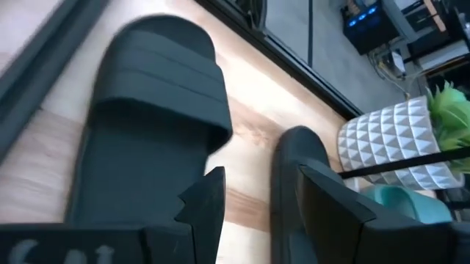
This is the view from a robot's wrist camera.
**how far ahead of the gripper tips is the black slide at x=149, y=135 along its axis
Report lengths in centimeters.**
5.2 centimeters.

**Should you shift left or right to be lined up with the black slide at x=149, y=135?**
Left.

